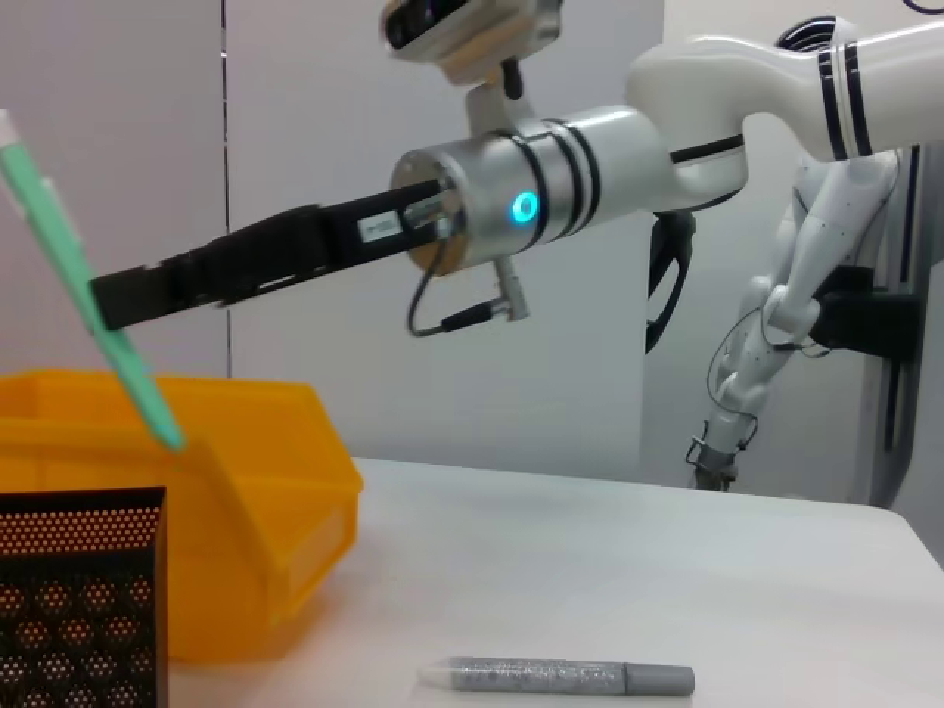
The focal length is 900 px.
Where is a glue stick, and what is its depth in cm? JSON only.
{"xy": [561, 679], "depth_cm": 42.0}
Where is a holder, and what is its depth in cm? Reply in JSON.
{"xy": [74, 592], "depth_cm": 30.1}
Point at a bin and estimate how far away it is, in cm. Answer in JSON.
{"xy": [238, 500], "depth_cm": 41.8}
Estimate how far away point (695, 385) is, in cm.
252.2
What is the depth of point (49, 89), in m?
0.851
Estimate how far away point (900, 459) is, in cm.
186.0
